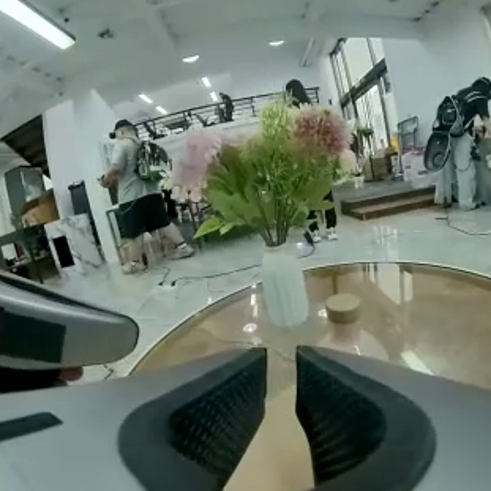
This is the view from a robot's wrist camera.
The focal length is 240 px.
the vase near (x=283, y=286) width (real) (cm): 5.8
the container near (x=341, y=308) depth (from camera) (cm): 18.4
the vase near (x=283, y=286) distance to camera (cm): 32.2
